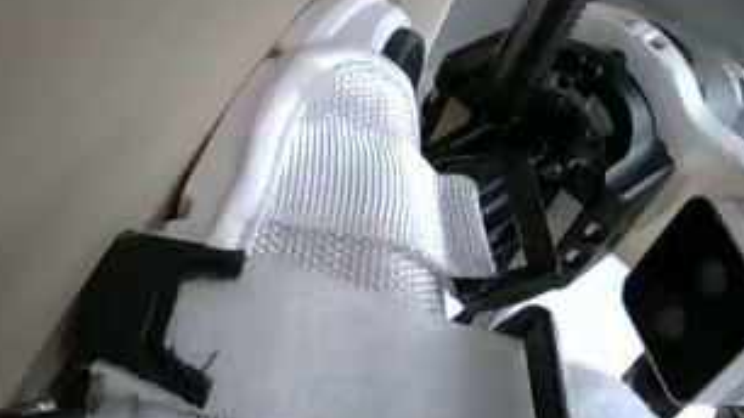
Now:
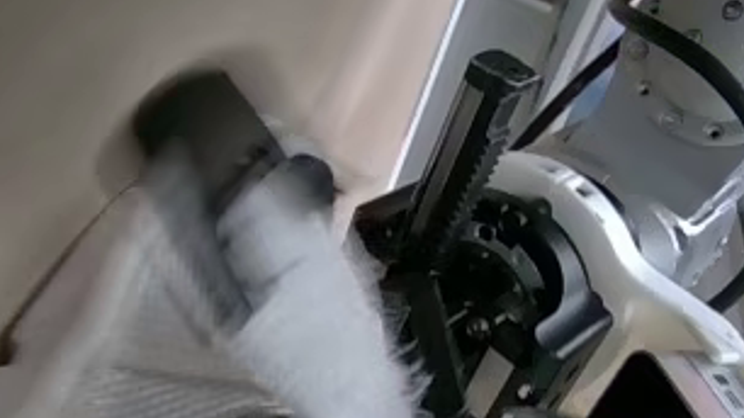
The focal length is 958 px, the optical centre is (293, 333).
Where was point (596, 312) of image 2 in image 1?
[661, 159]
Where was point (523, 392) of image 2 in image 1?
[590, 230]
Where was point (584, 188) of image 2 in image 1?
[658, 40]
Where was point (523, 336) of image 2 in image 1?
[594, 179]
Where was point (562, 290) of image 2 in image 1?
[631, 137]
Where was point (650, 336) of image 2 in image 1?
[708, 182]
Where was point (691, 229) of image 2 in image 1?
out of view
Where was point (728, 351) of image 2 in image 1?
out of view
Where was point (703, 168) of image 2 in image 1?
out of view
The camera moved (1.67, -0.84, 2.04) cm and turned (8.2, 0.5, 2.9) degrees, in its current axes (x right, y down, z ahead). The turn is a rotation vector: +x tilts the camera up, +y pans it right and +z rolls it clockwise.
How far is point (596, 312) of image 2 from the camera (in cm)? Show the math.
Same point in image 1: (661, 159)
Lens distortion: small
Corrected for the turn = (661, 159) rotated by (-8.2, -0.5, -2.9) degrees = (640, 281)
Disparity in x = 640 - 596 = 44 px
Pixels from centre = 640 - 293 = 347 px
Depth = (focal length * move right - pixels from centre * move ahead) / disparity = (958 * 1.67 - 347 * 2.04) / 44 = (1599.86 - 707.88) / 44 = 891.98 / 44 = 20.3 cm
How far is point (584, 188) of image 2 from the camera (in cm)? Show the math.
Same point in image 1: (658, 40)
Lens distortion: small
Corrected for the turn = (658, 40) rotated by (-8.2, -0.5, -2.9) degrees = (625, 168)
Disparity in x = 625 - 584 = 41 px
Pixels from centre = 625 - 293 = 332 px
Depth = (focal length * move right - pixels from centre * move ahead) / disparity = (958 * 1.67 - 332 * 2.04) / 41 = (1599.86 - 677.28) / 41 = 922.58 / 41 = 22.5 cm
